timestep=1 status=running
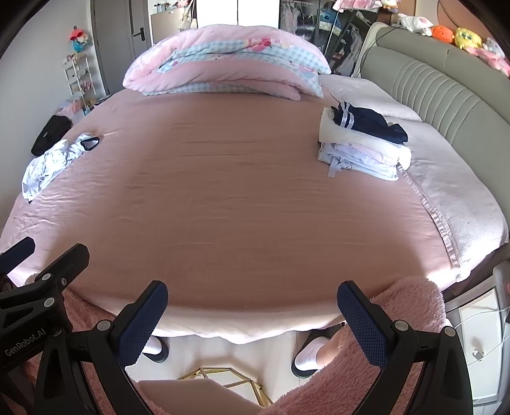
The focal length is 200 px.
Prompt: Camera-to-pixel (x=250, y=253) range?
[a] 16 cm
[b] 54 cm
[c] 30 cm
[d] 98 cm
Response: [c] 30 cm

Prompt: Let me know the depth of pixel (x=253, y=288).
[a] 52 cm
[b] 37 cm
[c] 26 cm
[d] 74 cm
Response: [c] 26 cm

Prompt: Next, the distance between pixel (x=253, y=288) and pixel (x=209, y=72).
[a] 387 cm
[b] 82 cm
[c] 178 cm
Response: [b] 82 cm

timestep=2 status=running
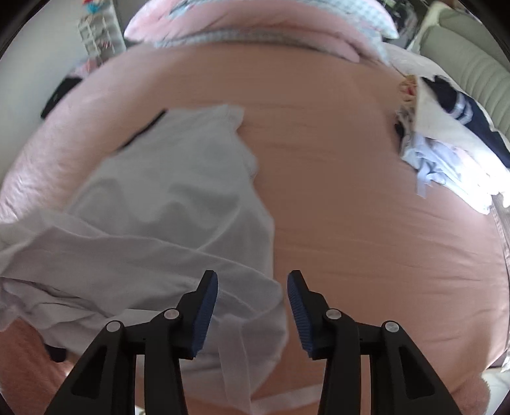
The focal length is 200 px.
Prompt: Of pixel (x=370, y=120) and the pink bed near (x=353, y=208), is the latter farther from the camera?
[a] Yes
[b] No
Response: [b] No

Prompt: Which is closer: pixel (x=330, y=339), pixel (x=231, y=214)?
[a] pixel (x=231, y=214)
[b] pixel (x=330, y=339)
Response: [b] pixel (x=330, y=339)

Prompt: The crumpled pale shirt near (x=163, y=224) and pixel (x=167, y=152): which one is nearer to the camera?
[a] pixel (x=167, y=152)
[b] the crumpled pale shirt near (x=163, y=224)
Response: [b] the crumpled pale shirt near (x=163, y=224)

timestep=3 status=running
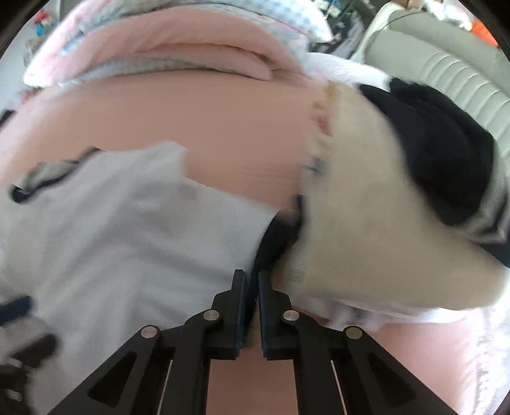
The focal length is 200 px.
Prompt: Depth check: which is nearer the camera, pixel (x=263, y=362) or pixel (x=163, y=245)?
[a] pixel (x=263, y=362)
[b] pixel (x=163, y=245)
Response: [a] pixel (x=263, y=362)

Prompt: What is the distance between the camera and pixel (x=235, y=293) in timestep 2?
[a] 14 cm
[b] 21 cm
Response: [a] 14 cm

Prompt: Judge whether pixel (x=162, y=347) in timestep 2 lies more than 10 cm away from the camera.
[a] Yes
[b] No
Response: [b] No

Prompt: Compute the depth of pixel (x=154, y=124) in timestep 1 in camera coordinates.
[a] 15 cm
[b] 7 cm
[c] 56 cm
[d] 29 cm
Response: [c] 56 cm

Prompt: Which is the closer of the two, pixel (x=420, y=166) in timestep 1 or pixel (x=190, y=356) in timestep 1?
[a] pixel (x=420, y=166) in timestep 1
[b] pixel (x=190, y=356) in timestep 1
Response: [a] pixel (x=420, y=166) in timestep 1

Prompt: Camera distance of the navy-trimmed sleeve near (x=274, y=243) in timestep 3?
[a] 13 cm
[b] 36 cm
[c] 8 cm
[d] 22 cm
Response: [a] 13 cm

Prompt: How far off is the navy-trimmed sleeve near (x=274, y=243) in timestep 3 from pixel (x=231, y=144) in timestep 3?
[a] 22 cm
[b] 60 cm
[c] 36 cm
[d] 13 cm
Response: [d] 13 cm

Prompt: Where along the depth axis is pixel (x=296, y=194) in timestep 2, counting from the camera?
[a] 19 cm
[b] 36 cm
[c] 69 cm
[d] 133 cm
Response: [a] 19 cm

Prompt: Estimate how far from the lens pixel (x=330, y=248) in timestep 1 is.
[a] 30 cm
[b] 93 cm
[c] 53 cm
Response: [a] 30 cm

